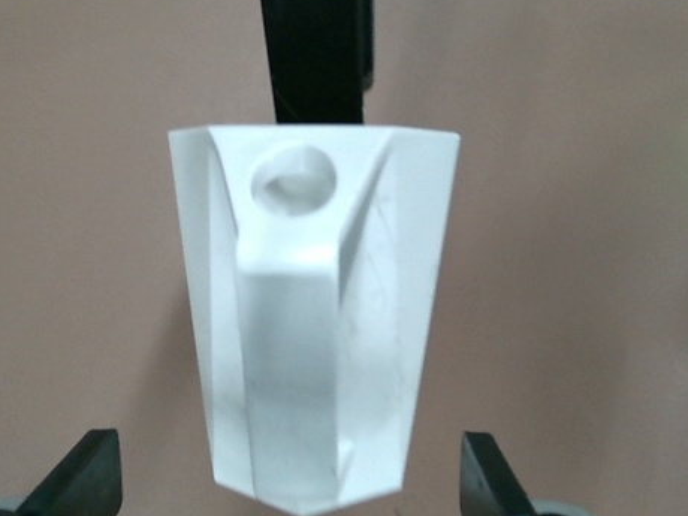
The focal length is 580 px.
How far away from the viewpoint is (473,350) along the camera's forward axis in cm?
57.2

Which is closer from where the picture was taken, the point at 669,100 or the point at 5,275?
the point at 5,275

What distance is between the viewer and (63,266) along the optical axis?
528mm

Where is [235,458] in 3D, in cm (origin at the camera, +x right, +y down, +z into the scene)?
(-3.3, 6.0, 17.4)

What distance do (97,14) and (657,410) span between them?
70.4 cm

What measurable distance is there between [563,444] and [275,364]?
498 millimetres

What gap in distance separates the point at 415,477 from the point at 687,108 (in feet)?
1.736

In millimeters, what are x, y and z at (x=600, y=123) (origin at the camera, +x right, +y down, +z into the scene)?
(291, -153, 661)

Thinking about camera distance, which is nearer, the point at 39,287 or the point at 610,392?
the point at 39,287

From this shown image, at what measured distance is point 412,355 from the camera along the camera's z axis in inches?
7.04

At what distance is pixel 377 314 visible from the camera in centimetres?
16.3

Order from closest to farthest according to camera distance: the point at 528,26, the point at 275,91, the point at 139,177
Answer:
the point at 275,91
the point at 139,177
the point at 528,26

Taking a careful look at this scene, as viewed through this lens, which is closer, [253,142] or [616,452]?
[253,142]

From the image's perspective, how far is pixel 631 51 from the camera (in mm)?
694

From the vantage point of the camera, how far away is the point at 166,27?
0.603 m

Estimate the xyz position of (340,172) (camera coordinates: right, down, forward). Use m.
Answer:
(-0.001, -0.022, 0.148)

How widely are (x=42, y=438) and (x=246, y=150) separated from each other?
0.452 metres

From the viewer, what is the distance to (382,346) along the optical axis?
6.56 inches

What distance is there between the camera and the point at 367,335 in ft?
0.529

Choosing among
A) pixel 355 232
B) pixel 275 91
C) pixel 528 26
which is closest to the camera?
pixel 355 232

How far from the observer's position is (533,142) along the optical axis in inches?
25.25

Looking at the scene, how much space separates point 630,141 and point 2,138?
0.667 meters

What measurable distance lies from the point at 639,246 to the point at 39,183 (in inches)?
24.34
